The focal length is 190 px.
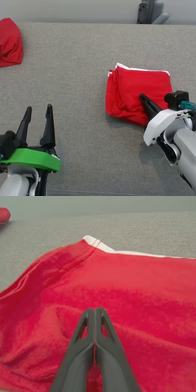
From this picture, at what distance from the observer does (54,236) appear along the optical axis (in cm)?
31.1

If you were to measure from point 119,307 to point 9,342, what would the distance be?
81mm

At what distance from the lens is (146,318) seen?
0.132 metres

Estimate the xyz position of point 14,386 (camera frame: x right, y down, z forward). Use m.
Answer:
(-0.051, 0.057, 0.114)

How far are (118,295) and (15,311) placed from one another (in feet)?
0.258

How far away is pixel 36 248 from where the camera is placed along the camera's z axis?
29.4 centimetres

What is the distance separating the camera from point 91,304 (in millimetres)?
150

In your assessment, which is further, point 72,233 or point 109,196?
point 109,196

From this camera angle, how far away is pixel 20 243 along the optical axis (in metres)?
0.323

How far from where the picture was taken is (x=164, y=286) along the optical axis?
0.140 m

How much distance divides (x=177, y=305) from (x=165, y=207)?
1.622 feet

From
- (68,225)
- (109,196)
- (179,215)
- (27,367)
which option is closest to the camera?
(27,367)

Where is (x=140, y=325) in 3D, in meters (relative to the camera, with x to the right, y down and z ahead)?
(0.028, 0.021, 0.132)

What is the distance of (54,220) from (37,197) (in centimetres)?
40.2

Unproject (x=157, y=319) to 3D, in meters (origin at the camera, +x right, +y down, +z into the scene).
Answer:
(0.039, 0.017, 0.130)

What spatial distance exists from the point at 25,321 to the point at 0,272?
0.164 m

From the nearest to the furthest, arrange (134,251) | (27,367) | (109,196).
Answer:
1. (27,367)
2. (134,251)
3. (109,196)

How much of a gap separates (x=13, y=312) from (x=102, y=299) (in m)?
0.067

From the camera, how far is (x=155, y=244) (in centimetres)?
23.5

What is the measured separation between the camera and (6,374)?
12.0 centimetres

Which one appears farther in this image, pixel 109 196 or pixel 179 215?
pixel 109 196

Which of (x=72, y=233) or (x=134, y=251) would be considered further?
(x=72, y=233)

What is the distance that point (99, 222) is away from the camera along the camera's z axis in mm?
311
